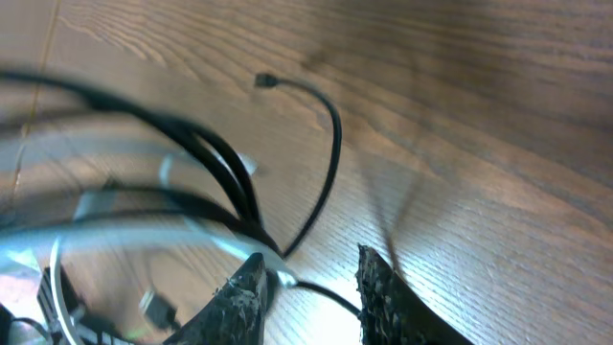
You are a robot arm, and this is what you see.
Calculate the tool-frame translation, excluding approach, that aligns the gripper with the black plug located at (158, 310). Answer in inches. 7 in left and 9 in down
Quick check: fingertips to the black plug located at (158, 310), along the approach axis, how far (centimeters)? 18 cm
